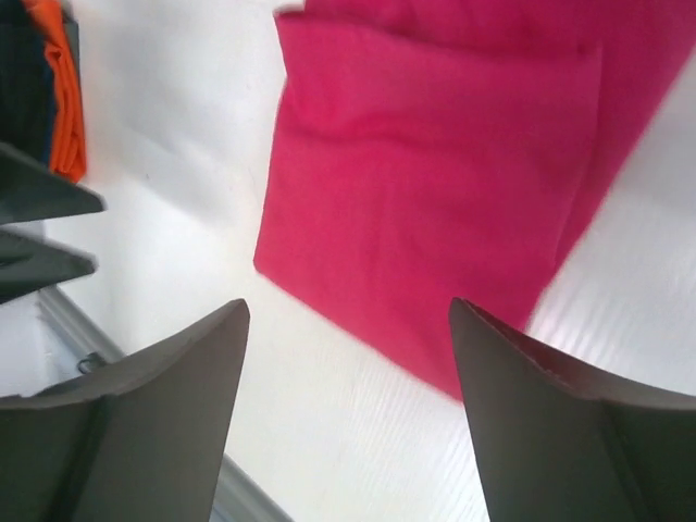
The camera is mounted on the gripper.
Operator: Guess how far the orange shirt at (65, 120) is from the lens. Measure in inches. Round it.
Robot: 19in.
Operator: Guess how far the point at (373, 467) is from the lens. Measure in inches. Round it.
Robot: 13in.
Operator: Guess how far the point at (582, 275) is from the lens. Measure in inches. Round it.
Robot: 8in.
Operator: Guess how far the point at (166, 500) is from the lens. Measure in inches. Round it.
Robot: 3in.
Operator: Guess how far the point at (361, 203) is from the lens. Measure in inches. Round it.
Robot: 11in.
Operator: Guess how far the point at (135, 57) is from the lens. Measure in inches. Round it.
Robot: 16in.
